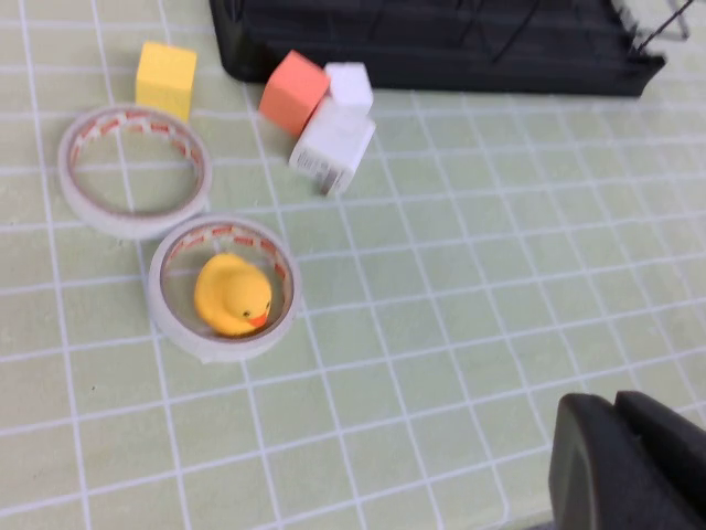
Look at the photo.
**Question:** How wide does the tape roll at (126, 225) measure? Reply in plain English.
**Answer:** The width of the tape roll at (126, 225) is 92 millimeters.

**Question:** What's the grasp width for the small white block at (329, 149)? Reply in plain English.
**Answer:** The width across the small white block at (329, 149) works out to 45 millimeters.

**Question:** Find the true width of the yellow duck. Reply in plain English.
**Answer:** The yellow duck is approximately 51 millimeters in width.

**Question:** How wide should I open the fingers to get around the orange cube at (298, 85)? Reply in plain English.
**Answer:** A grasp on the orange cube at (298, 85) requires a jaw opening of about 38 millimeters.

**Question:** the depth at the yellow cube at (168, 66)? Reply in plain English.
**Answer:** The estimated depth of the yellow cube at (168, 66) from the camera is 443 millimeters.

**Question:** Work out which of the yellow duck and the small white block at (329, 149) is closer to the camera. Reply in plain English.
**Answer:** Of the yellow duck and the small white block at (329, 149), the shallower in depth is the yellow duck.

